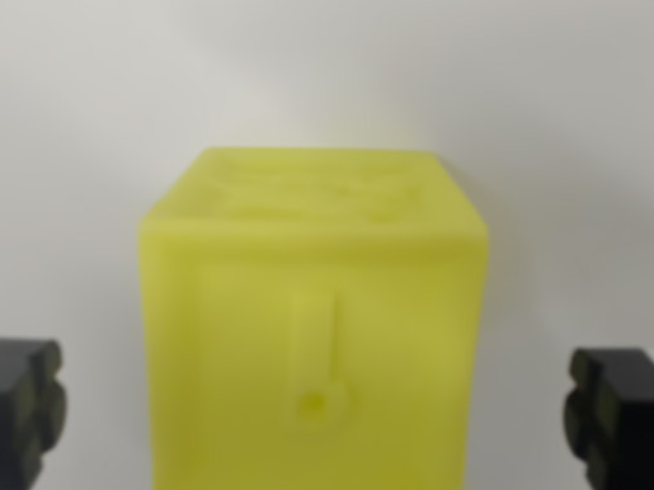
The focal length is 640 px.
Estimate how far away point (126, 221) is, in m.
0.150
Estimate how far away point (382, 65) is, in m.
0.141
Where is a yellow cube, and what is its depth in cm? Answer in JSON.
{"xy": [313, 278], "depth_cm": 10.0}
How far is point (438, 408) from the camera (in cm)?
10.5
